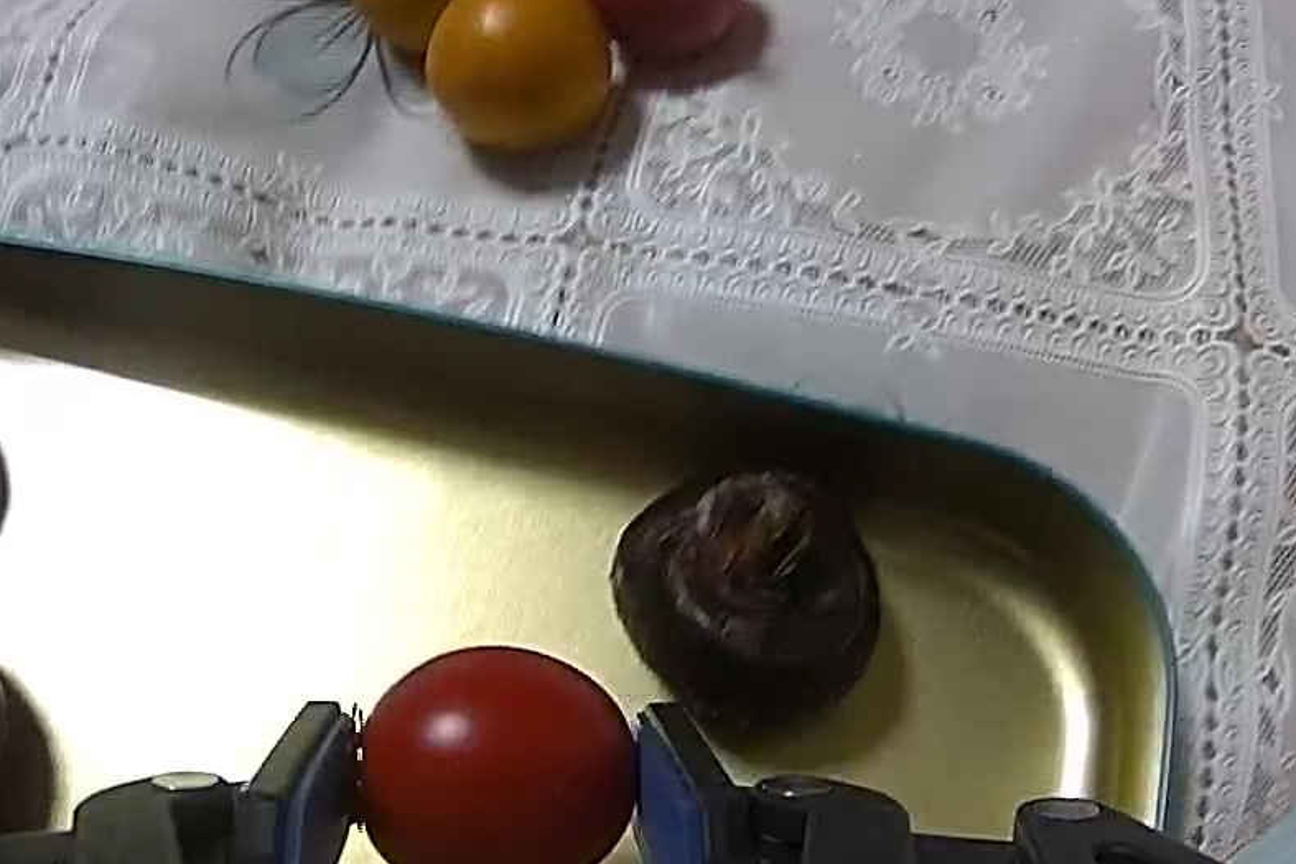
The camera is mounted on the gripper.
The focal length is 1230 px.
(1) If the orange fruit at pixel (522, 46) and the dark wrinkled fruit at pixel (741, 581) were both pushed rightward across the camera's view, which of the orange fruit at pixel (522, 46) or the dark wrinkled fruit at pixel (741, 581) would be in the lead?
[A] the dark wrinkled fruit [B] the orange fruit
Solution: A
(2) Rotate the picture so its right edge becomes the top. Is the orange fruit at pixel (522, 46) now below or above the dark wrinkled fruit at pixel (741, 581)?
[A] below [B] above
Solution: A
